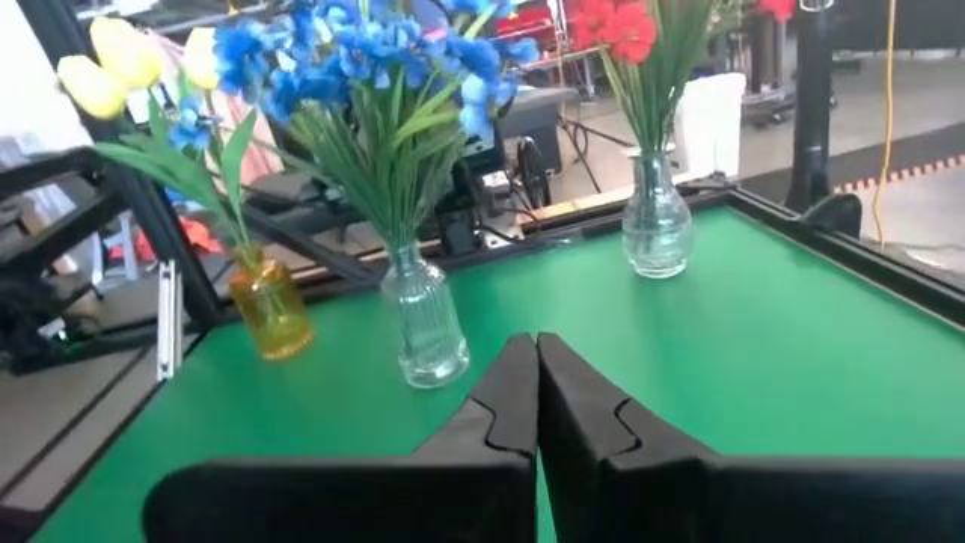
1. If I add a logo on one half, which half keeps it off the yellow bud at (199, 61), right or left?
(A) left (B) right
(B)
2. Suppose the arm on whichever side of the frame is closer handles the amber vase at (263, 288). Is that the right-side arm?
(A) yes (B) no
(B)
